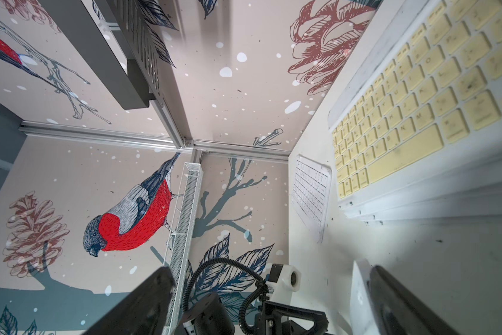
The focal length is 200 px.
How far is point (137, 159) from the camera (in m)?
0.744
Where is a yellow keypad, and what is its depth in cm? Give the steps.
Location: (481, 108)
Endpoints: (475, 97), (489, 125)
Size in the image = sqrt((489 - 475)^2 + (125 - 97)^2) = 31 px
Actual size ≈ 1.8 cm
Distance from the camera = focal length * actual size / size in the image = 200 * 1.8 / 31 = 11.6 cm
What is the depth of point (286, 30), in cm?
38.5
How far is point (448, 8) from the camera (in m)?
0.144
